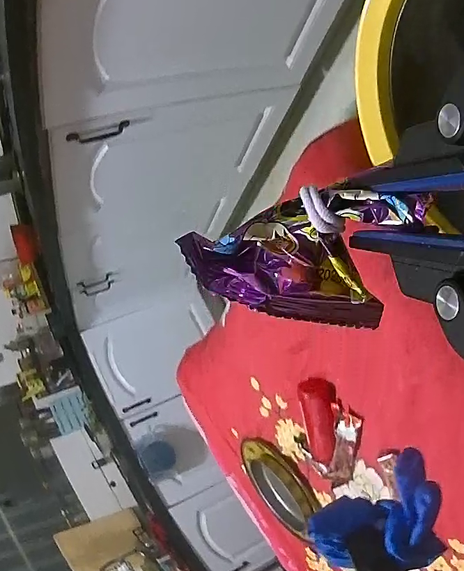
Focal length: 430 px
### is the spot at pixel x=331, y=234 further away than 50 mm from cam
yes

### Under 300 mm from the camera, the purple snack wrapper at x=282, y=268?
yes

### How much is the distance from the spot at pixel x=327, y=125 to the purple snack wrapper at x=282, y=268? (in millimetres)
The purple snack wrapper at x=282, y=268 lies at a distance from the spot at pixel x=327, y=125 of about 995 mm.

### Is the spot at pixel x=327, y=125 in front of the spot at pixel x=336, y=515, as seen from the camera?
no

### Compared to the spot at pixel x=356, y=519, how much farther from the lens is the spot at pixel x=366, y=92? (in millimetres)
Subtracting the depth of the spot at pixel x=356, y=519 from that of the spot at pixel x=366, y=92 gives 117 mm.

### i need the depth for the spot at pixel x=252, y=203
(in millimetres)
The z-distance from the camera to the spot at pixel x=252, y=203 is 1460 mm.

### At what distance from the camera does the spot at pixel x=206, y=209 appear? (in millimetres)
Measured from the camera, the spot at pixel x=206, y=209 is 1316 mm away.

